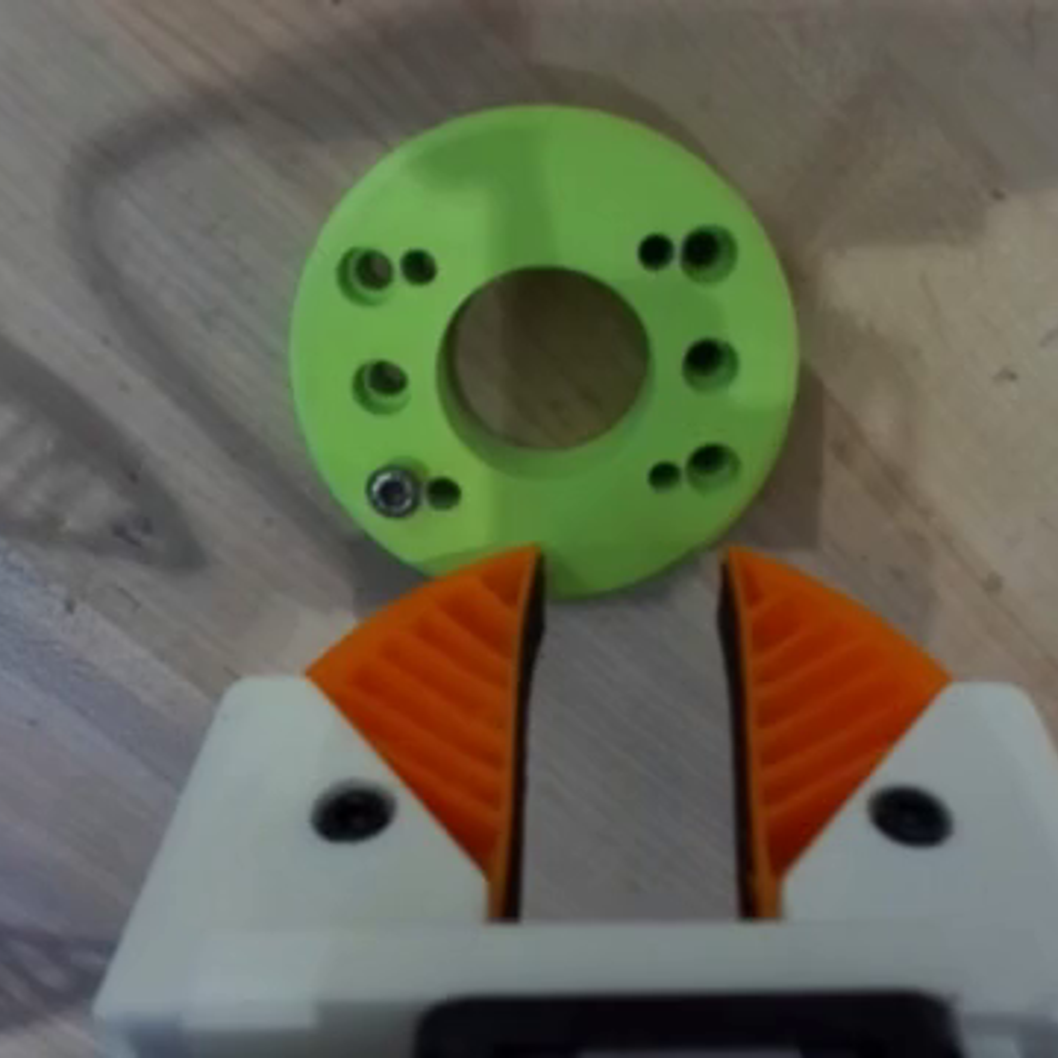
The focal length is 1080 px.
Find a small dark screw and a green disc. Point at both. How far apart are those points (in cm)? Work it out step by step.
Small dark screw: at (912, 818), depth ~ 14.3 cm
Green disc: at (533, 186), depth ~ 17.2 cm
Offset in the image plane ~ 10.7 cm
Depth offset = 17.2 - 14.3 = 2.9 cm
Straight-line distance = sqrt(offset in the image plane**2 + depth offset**2) = sqrt(10.7**2 + 2.9**2) = 11.1 cm
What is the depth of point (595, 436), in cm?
21.0
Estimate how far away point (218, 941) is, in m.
0.120
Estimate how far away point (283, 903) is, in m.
0.127
